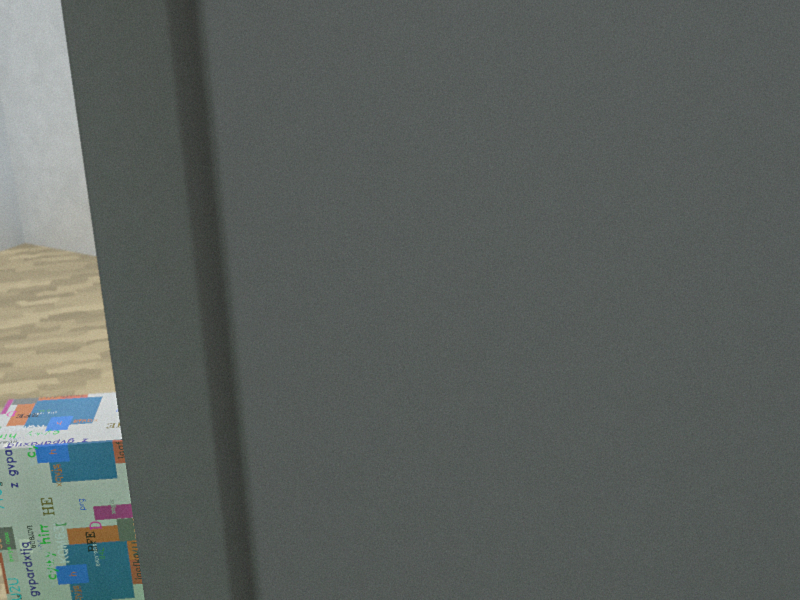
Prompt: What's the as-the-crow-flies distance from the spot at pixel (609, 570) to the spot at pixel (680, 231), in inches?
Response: 2.1

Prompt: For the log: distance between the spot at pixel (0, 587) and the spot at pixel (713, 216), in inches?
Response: 99.3

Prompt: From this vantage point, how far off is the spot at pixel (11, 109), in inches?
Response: 179.1

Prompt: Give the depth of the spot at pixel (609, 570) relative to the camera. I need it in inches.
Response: 6.9

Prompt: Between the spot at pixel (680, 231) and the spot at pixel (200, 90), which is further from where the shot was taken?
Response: spot at pixel (680, 231)

